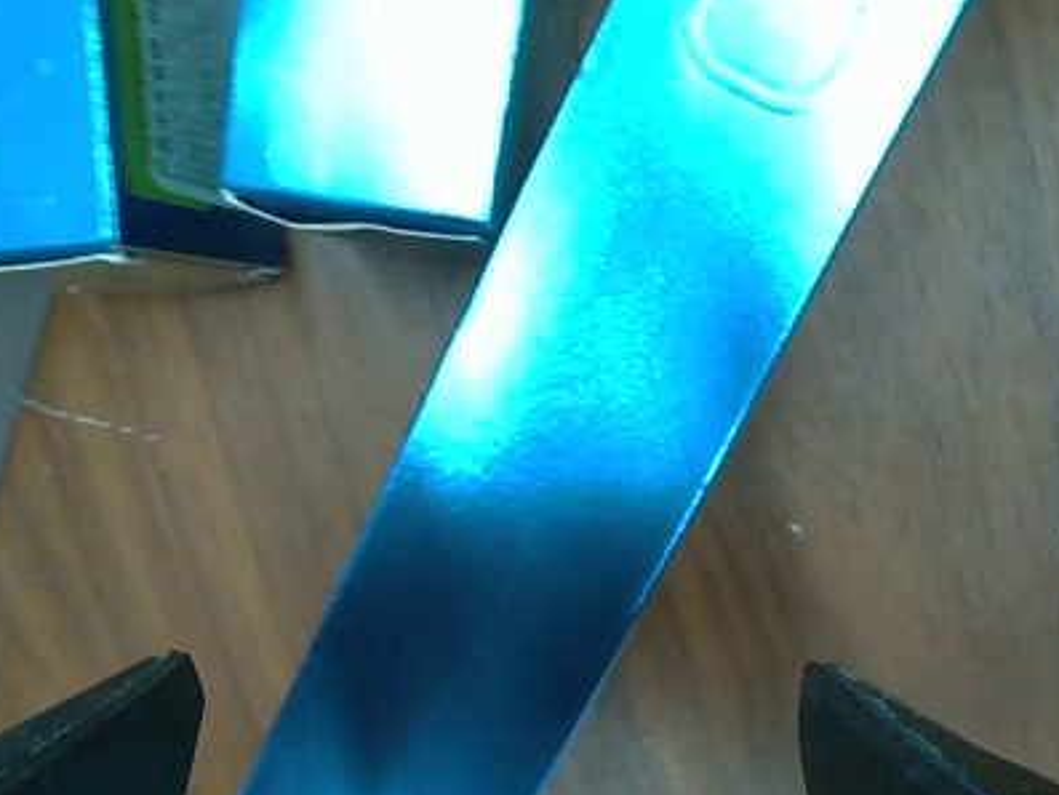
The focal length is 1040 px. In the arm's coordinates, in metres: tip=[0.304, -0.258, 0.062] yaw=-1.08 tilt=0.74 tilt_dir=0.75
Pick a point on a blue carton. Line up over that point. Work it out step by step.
Blue carton: at (46, 1)
Spot straight below the gripper: (495, 687)
Gap right in the picture ~ -0.065 m
Gap up in the picture ~ 0.096 m
Picture right, in the arm's axes = (cos(yaw), sin(yaw)) = (cos(-1.08), sin(-1.08)) = (0.471, -0.882)
Picture up, in the arm's axes = (-sin(yaw), cos(yaw)) = (0.882, 0.471)
Move = gap right * picture right + gap up * picture up = -0.065 * (0.471, -0.882) + 0.096 * (0.882, 0.471) = (0.054, 0.103) m
New position = tip + move = (0.304, -0.258) + (0.054, 0.103) = (0.358, -0.155) m
Distance to move = sqrt(0.054**2 + 0.103**2) = 0.116 m
Lined up before moving (within 0.02 m)? 0.116 >= 0.02, so no
